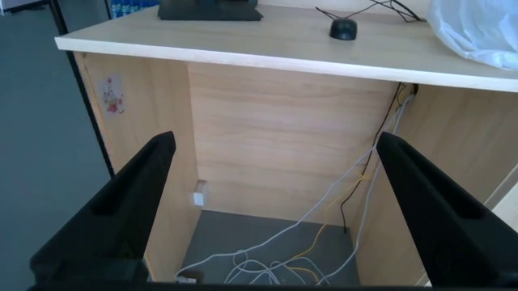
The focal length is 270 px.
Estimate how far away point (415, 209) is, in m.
0.10
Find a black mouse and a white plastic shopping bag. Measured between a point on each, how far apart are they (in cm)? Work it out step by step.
Black mouse: at (344, 27), depth ≈ 48.4 cm
White plastic shopping bag: at (473, 24), depth ≈ 39.5 cm
Offset across the image ≈ 17.2 cm
Depth offset = 48.4 − 39.5 = 8.9 cm
Total distance = √(offset across the image² + depth offset²) = √(17.2² + 8.9²) = 19.4 cm
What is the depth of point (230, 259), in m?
1.10
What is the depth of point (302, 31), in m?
0.53
